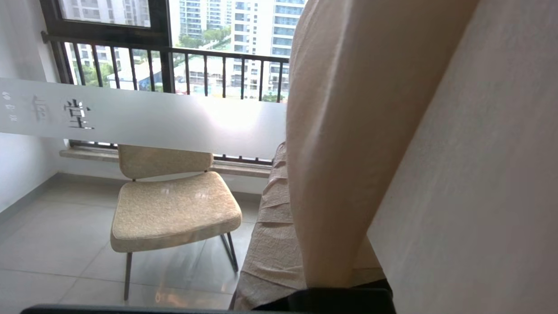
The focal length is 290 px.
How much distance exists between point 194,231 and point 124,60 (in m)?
1.347

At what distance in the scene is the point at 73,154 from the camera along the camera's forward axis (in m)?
2.186

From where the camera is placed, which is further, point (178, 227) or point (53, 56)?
point (53, 56)

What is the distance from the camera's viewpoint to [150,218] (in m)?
1.423

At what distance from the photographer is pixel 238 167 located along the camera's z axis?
2152 mm

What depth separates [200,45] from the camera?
1.955 metres

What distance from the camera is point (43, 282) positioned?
151.0 cm

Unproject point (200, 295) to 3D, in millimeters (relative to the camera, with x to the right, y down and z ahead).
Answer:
(-412, 729, 1511)

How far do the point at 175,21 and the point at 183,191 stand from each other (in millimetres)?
1112

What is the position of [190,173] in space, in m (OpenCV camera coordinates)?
(-0.556, 0.110, 1.836)

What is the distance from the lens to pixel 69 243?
1.741 meters

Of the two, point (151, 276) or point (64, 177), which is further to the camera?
point (64, 177)

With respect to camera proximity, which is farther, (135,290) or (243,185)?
(243,185)

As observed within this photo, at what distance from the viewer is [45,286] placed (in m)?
1.485

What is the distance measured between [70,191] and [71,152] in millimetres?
296

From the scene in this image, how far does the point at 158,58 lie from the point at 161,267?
1.346 metres

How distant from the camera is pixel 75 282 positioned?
1.527m

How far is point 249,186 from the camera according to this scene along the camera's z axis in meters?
2.175

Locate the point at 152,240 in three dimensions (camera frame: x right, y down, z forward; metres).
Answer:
(-0.582, 0.385, 1.326)

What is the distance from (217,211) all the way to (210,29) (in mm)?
1194

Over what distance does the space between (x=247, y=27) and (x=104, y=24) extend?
0.950m
